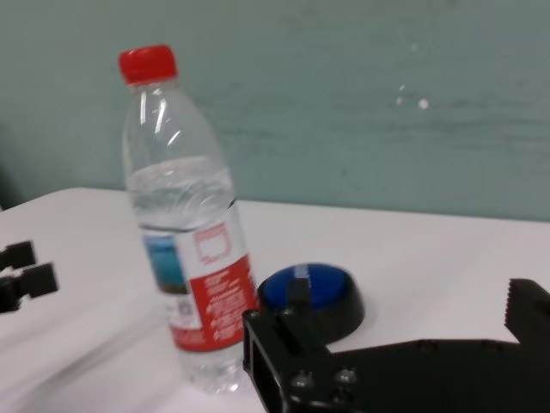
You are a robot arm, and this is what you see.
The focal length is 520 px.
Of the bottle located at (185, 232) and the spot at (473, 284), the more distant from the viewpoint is the spot at (473, 284).
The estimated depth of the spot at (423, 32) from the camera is 51.4cm.
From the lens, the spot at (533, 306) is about 15.4cm away.
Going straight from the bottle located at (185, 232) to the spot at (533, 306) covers 20.5cm.
